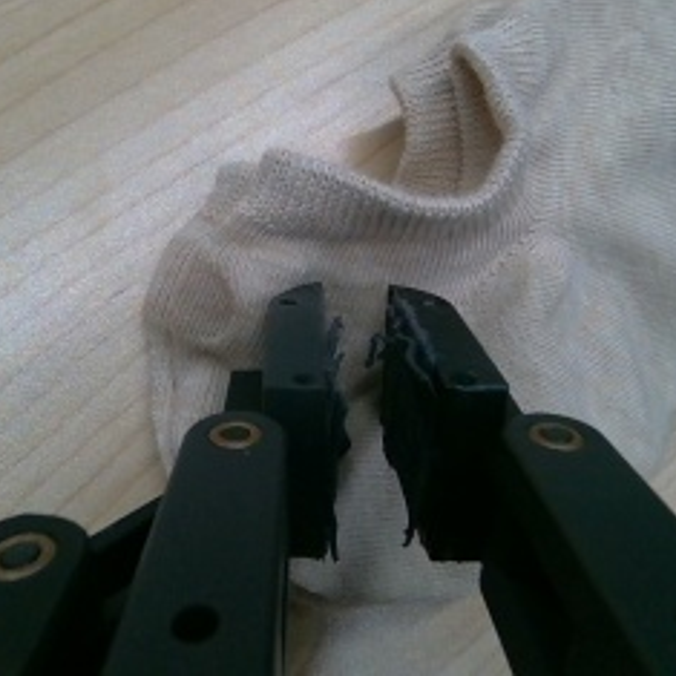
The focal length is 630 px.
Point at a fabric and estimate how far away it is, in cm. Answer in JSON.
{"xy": [642, 199], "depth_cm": 11.3}
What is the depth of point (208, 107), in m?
0.118
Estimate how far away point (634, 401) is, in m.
0.109
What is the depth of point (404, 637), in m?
0.094
